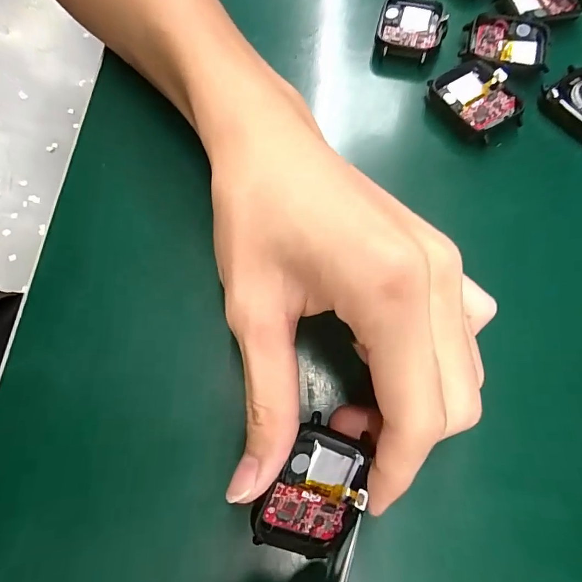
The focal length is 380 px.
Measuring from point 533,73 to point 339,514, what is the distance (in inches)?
9.63

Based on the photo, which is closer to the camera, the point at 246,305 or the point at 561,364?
the point at 246,305

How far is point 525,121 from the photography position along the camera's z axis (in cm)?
20.5

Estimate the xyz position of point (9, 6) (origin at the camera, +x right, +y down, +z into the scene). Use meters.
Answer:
(-0.982, -0.993, 1.334)

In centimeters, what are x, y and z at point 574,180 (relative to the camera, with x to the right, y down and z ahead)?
(15.9, -6.2, 21.4)

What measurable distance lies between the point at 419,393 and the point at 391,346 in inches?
0.67

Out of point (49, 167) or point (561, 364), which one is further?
point (49, 167)

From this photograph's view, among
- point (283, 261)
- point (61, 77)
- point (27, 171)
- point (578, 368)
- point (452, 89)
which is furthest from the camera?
point (61, 77)

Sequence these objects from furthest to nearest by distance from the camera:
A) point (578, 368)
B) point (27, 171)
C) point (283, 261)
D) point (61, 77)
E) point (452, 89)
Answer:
point (61, 77) > point (27, 171) > point (578, 368) > point (452, 89) > point (283, 261)

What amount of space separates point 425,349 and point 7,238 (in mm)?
1243

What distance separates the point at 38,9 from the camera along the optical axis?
133.0 cm

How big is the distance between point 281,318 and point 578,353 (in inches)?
8.62

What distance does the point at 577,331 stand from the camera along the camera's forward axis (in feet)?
0.800

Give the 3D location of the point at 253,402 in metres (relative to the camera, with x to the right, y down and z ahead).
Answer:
(-0.013, 0.038, 0.130)

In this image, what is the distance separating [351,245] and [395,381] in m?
0.041

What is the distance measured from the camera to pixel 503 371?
253mm

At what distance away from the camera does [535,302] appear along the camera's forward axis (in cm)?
25.0

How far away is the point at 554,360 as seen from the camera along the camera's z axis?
0.810 ft

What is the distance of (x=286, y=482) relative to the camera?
5.29 inches

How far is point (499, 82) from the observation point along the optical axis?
0.206 m

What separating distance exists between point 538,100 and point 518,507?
0.779 ft

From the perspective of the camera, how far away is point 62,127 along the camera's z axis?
1.155 metres

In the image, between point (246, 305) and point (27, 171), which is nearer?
point (246, 305)
